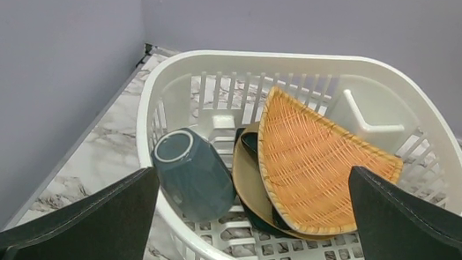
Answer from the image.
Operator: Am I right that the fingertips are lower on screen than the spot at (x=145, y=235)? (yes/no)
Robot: no
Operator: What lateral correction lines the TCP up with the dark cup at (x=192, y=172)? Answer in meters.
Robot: 0.076 meters left
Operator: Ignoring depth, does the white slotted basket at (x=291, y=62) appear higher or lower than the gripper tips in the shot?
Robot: higher
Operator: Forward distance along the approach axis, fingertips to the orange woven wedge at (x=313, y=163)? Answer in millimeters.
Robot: 209 millimeters
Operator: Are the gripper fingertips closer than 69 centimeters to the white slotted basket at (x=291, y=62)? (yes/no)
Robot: yes
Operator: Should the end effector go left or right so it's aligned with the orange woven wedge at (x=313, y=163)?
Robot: right
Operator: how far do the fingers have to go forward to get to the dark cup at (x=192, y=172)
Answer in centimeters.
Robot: 13.2 centimeters
